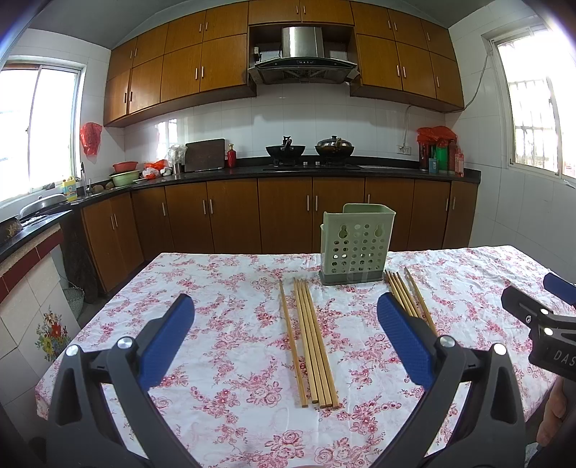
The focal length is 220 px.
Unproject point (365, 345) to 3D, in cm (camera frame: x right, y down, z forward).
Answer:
(10.6, 14.9, 25.7)

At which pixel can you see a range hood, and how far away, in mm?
(302, 61), 1261 mm

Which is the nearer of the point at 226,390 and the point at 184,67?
the point at 226,390

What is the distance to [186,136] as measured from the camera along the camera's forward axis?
6.178 feet

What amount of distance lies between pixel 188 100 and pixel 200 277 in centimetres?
182.6

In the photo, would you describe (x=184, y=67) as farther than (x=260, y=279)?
Yes

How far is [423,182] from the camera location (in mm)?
1411

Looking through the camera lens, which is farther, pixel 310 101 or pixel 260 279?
pixel 310 101

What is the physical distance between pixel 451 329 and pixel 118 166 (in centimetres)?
252.6

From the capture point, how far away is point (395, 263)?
1.543 ft

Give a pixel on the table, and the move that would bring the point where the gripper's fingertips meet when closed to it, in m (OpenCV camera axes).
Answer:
[223, 364], offset (-0.078, 0.127, 0.105)

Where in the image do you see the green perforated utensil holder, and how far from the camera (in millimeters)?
(355, 245), 378 millimeters

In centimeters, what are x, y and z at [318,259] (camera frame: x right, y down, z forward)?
(7.4, 5.6, 50.8)

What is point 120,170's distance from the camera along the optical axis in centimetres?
168.2

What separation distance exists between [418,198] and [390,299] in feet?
5.49

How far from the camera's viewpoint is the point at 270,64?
128.1cm

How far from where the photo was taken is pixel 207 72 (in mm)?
1351

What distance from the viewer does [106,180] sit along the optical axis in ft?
5.46

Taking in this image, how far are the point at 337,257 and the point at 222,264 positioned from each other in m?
0.26

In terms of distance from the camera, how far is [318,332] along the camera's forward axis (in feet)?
0.93
